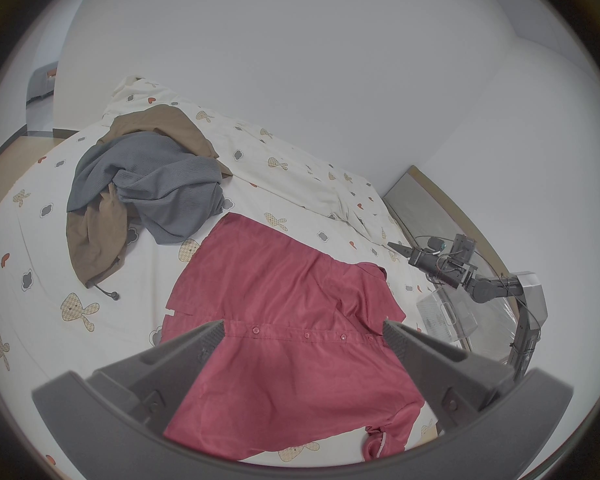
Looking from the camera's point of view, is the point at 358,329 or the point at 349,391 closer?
the point at 349,391

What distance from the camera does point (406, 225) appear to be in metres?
1.166

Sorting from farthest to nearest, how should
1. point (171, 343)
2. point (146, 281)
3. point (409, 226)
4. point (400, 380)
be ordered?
point (409, 226) → point (400, 380) → point (146, 281) → point (171, 343)

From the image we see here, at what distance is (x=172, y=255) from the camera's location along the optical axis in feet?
0.934

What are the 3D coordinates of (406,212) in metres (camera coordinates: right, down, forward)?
(0.833, -0.213, 1.180)

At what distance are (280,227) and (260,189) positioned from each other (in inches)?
7.51

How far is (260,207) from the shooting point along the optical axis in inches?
20.16

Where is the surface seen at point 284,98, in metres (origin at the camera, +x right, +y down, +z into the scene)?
(-0.085, -0.771, 0.753)

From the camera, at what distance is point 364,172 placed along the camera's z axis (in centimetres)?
120.8

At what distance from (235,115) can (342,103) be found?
2.018 ft

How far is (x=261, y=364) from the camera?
0.780ft

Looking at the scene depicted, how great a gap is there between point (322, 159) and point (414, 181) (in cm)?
77.2

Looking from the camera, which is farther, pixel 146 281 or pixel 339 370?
pixel 339 370

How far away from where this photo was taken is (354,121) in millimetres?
901

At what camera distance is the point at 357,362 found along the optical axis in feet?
1.012

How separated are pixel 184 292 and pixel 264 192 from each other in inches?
16.95

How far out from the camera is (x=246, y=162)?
1.942 ft

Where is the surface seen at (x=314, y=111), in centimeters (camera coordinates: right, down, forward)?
(8.1, -74.1, 82.7)

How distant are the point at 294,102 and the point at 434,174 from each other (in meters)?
1.237

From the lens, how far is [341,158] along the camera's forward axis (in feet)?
3.549

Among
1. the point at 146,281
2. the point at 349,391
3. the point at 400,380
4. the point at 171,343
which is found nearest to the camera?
the point at 171,343

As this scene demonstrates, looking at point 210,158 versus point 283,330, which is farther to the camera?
point 210,158

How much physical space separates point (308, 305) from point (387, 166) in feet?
4.291
